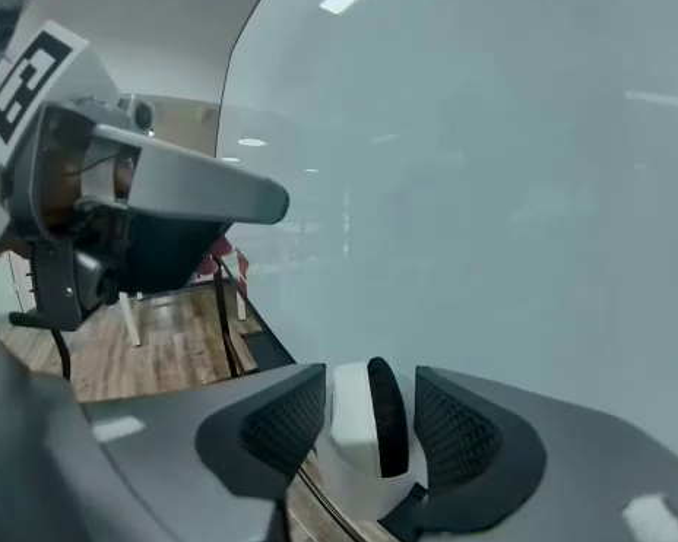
Point (452, 218) — depth? Round it. Spell it out.
Answer: ten centimetres
Is a whiteboard in the frame? True or false?
Answer: true
Of the two, point (218, 174) and point (336, 62), which one is farther back?
Answer: point (336, 62)
